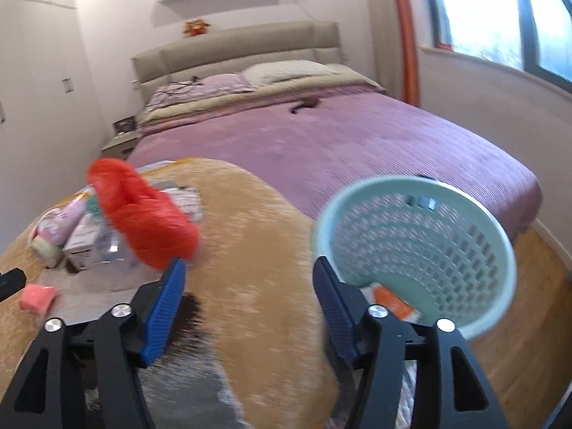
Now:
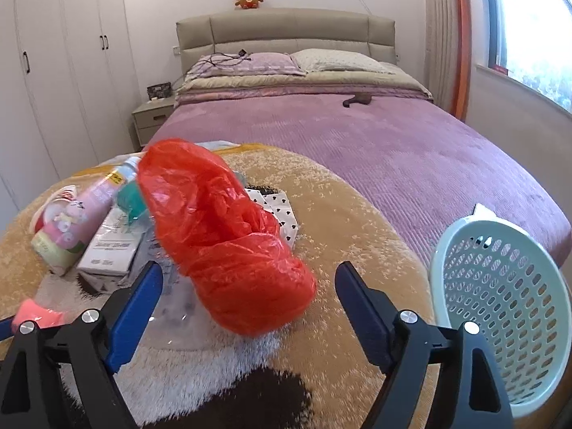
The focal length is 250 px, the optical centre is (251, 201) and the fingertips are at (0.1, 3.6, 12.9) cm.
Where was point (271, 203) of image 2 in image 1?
[185, 194]
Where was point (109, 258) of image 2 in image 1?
[82, 240]
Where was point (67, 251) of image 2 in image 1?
[57, 247]
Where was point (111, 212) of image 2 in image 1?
[84, 216]
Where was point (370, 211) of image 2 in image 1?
[261, 188]
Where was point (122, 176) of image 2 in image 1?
[90, 194]
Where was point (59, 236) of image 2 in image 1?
[50, 238]
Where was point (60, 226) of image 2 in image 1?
[50, 231]
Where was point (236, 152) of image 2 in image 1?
[170, 167]
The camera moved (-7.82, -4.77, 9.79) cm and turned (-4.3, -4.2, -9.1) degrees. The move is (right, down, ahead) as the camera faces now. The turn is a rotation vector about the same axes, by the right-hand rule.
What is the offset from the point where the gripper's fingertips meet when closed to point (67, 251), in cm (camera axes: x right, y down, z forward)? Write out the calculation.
In image 1: (57, 247)
Lens distortion: too large to triangulate
Estimated depth ≈ 19.2 cm
Right of the camera ≈ -18.0 cm
Down from the camera ≈ 4.9 cm
Offset = (right, down, depth) − fingertips = (-18.0, 4.9, 19.2) − (0.1, 3.6, 12.9) = (-18.1, 1.3, 6.3) cm
Between the fingers? no
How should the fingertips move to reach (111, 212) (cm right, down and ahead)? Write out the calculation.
In image 1: (84, 216)
Lens distortion: too large to triangulate
Estimated depth ≈ 21.5 cm
Right of the camera ≈ -13.6 cm
Down from the camera ≈ 1.0 cm
Offset = (right, down, depth) − fingertips = (-13.6, 1.0, 21.5) − (0.1, 3.6, 12.9) = (-13.7, -2.6, 8.6) cm
Between the fingers? no
